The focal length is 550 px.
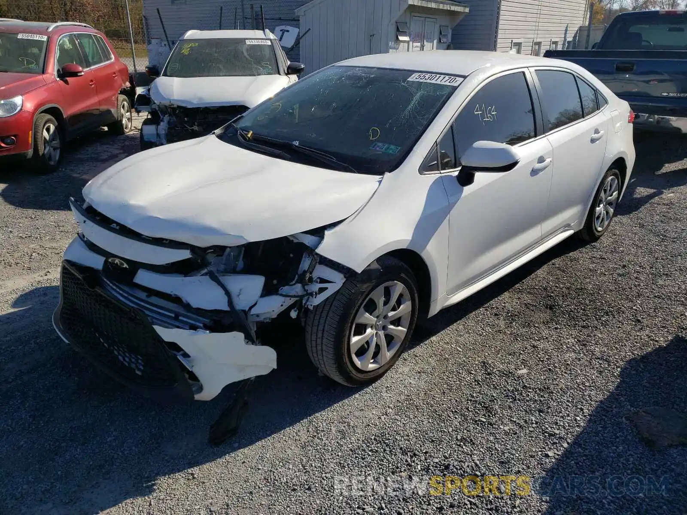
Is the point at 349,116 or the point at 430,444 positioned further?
the point at 349,116

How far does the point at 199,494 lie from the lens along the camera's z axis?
2.52 metres

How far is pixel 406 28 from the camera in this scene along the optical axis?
14.4 meters

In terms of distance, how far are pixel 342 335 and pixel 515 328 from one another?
160 cm

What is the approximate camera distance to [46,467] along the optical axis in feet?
8.57

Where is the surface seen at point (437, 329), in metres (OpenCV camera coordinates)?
(0.66, 0.51, 3.86)

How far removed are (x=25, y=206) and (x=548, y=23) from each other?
2046 centimetres

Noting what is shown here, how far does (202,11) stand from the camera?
19438 millimetres

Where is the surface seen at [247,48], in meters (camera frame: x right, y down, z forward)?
(-1.45, -3.18, 8.36)

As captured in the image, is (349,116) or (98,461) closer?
(98,461)

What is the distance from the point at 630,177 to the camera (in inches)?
301

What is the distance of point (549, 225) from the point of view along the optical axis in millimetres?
4277

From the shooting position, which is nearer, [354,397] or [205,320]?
[205,320]

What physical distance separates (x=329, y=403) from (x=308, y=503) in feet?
2.30

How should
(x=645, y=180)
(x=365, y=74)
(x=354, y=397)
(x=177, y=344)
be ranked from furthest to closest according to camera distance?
1. (x=645, y=180)
2. (x=365, y=74)
3. (x=354, y=397)
4. (x=177, y=344)

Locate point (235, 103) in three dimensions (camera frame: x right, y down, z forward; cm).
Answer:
(-132, -189, 674)

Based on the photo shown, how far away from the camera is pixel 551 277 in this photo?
15.3 feet

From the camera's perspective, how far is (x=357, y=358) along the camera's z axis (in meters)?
3.05

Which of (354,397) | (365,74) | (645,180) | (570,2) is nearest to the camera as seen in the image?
(354,397)

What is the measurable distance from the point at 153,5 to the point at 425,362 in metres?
21.2

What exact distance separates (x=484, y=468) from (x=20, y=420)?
2394mm

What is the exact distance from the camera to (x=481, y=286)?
3.70 meters

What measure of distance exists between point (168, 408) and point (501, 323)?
2.32 m
